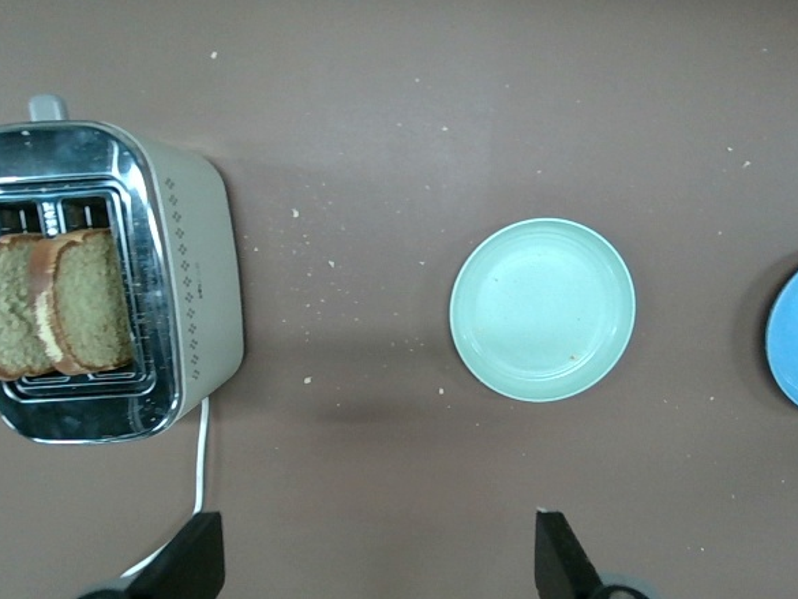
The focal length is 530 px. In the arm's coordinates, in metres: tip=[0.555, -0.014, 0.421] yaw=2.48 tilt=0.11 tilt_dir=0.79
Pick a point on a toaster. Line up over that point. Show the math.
Toaster: pixel (53, 173)
Spot straight below the gripper: (410, 301)
Offset right in the image ≈ -0.253 m
Offset up in the image ≈ 0.130 m
Image right, in the arm's axes = (cos(yaw), sin(yaw)) = (cos(2.48), sin(2.48)) = (-0.789, 0.614)
Image up, in the arm's axes = (-sin(yaw), cos(yaw)) = (-0.614, -0.789)
Move = offset right · image right + offset up · image up = -0.253 · (-0.789, 0.614) + 0.130 · (-0.614, -0.789) = (0.120, -0.258) m
Goal = tip + move = (0.555, -0.014) + (0.120, -0.258) = (0.675, -0.272) m
Length of the move = √(0.120² + (-0.258)²) = 0.285 m
Lined up to begin with (within 0.02 m)? 0.285 ≥ 0.02, so no
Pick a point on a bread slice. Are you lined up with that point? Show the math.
Bread slice: pixel (78, 296)
Spot straight below the gripper: (410, 301)
Offset right in the image ≈ -0.232 m
Offset up in the image ≈ 0.042 m
Image right, in the arm's axes = (cos(yaw), sin(yaw)) = (cos(2.48), sin(2.48)) = (-0.789, 0.614)
Image up, in the arm's axes = (-sin(yaw), cos(yaw)) = (-0.614, -0.789)
Move = offset right · image right + offset up · image up = -0.232 · (-0.789, 0.614) + 0.042 · (-0.614, -0.789) = (0.157, -0.176) m
Goal = tip + move = (0.555, -0.014) + (0.157, -0.176) = (0.712, -0.190) m
Length of the move = √(0.157² + (-0.176)²) = 0.236 m
Lined up (within 0.02 m)? 0.236 ≥ 0.02, so no
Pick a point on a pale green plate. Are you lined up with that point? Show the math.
Pale green plate: pixel (542, 302)
Spot straight below the gripper: (410, 301)
Offset right in the image ≈ 0.144 m
Offset up in the image ≈ -0.003 m
Image right, in the arm's axes = (cos(yaw), sin(yaw)) = (cos(2.48), sin(2.48)) = (-0.789, 0.614)
Image up, in the arm's axes = (-sin(yaw), cos(yaw)) = (-0.614, -0.789)
Move = offset right · image right + offset up · image up = 0.144 · (-0.789, 0.614) + (-0.003) · (-0.614, -0.789) = (-0.112, 0.091) m
Goal = tip + move = (0.555, -0.014) + (-0.112, 0.091) = (0.443, 0.077) m
Length of the move = √((-0.112)² + 0.091²) = 0.144 m
Lined up (within 0.02 m)? 0.144 ≥ 0.02, so no
